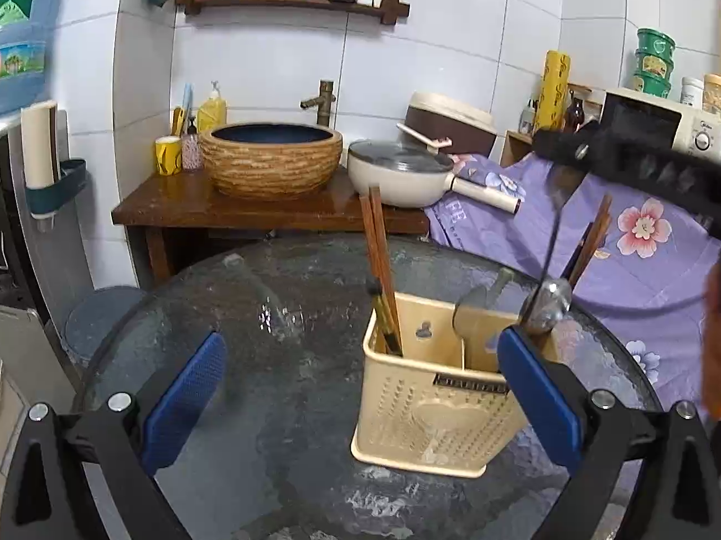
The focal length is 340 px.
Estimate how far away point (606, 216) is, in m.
0.21
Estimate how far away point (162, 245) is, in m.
0.75
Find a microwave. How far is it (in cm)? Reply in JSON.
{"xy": [632, 114], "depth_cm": 75.0}
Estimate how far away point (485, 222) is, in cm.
83.0
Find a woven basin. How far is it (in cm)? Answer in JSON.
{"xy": [273, 162], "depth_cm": 73.6}
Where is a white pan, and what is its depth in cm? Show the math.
Pixel: (411, 177)
Endpoints: (347, 164), (519, 201)
Size in the image = √((519 − 347)² + (201 − 164)²) = 176 px
Physical size ≈ 44.2 cm
Depth = focal length × physical size ÷ size in the image = 340 × 44.2 ÷ 176 = 85.4 cm
